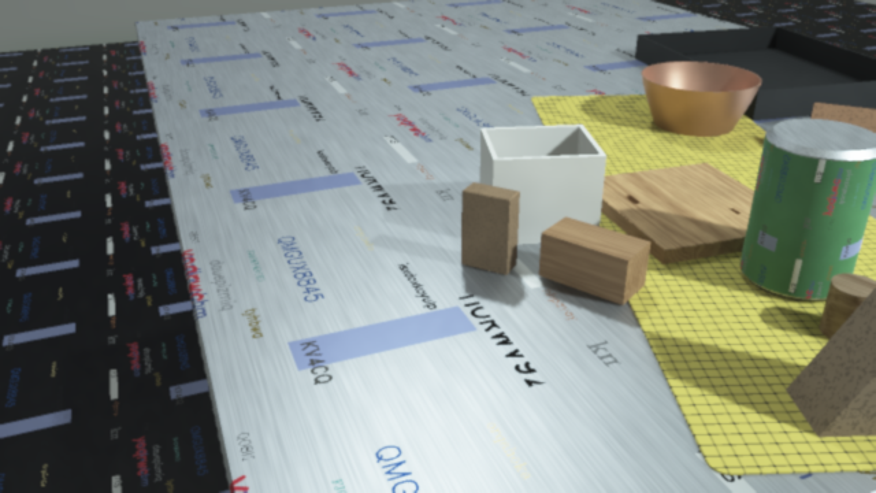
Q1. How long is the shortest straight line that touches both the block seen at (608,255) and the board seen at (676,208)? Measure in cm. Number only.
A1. 3.7

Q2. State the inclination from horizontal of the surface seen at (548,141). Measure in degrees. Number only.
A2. 90

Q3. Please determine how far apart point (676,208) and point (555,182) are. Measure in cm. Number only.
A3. 12.0

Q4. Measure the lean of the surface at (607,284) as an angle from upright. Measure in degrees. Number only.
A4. 0

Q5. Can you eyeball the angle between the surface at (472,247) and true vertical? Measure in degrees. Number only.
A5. 0

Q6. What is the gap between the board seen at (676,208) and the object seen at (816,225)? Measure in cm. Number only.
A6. 1.0

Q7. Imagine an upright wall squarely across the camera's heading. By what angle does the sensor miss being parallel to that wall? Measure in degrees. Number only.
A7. 27

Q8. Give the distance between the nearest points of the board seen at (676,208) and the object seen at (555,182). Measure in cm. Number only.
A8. 1.1

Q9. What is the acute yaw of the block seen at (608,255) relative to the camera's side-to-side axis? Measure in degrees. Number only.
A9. 38

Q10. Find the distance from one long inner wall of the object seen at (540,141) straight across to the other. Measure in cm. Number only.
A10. 6.7

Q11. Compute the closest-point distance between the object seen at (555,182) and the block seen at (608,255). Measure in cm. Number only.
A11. 2.8

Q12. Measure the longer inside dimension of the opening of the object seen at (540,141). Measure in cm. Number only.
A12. 8.0

